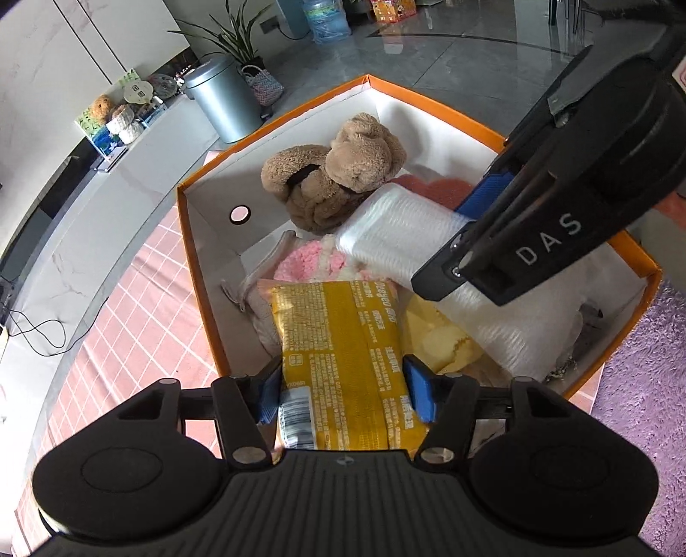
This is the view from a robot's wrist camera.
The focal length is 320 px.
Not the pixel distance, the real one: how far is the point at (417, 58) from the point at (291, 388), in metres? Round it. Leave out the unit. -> 1.74
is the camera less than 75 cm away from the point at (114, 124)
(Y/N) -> N
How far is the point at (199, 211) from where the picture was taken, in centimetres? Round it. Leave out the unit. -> 27
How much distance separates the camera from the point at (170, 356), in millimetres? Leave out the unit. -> 290
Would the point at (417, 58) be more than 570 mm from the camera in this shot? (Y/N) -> Y
